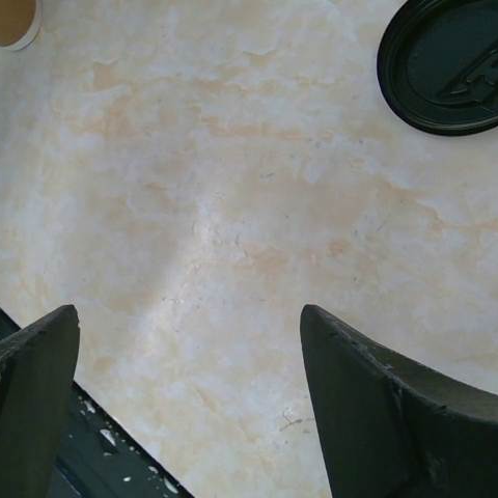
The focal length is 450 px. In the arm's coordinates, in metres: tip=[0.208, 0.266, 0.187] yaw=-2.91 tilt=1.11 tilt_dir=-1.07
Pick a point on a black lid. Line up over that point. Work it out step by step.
Black lid: at (471, 54)
Spot straight below the gripper: (311, 323)
Gap right in the image ≈ 0.104 m
Gap up in the image ≈ 0.150 m
Image right, in the arm's axes = (cos(yaw), sin(yaw)) = (cos(-2.91), sin(-2.91)) = (-0.973, -0.230)
Image up, in the arm's axes = (-sin(yaw), cos(yaw)) = (0.230, -0.973)
Move = gap right × image right + gap up × image up = 0.104 × (-0.973, -0.230) + 0.150 × (0.230, -0.973) = (-0.067, -0.170) m
Target = tip + move = (0.208, 0.266) + (-0.067, -0.170) = (0.141, 0.096) m
Length of the move = √((-0.067)² + (-0.170)²) = 0.183 m
Lined up before moving (within 0.02 m)? 0.183 ≥ 0.02, so no
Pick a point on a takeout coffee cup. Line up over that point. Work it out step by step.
Takeout coffee cup: at (4, 21)
Spot straight below the gripper: (311, 323)
Gap right in the image ≈ -0.269 m
Gap up in the image ≈ 0.282 m
Image right, in the arm's axes = (cos(yaw), sin(yaw)) = (cos(-2.91), sin(-2.91)) = (-0.973, -0.230)
Image up, in the arm's axes = (-sin(yaw), cos(yaw)) = (0.230, -0.973)
Move = gap right × image right + gap up × image up = -0.269 × (-0.973, -0.230) + 0.282 × (0.230, -0.973) = (0.327, -0.213) m
Target = tip + move = (0.208, 0.266) + (0.327, -0.213) = (0.535, 0.053) m
Length of the move = √(0.327² + (-0.213)²) = 0.390 m
Lined up before moving (within 0.02 m)? 0.390 ≥ 0.02, so no
